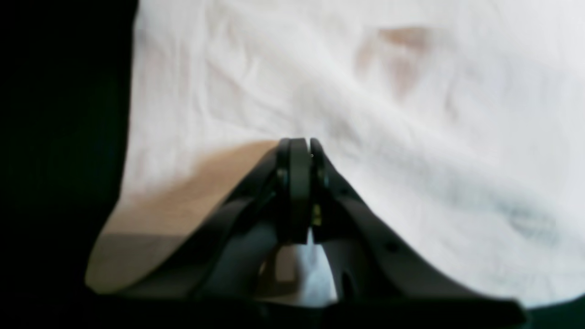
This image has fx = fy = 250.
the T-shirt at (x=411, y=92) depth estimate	137 millimetres
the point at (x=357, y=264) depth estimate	71 millimetres
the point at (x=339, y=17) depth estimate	136 millimetres
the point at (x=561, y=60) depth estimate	150 millimetres
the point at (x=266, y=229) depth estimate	92 millimetres
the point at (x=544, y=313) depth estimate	130 millimetres
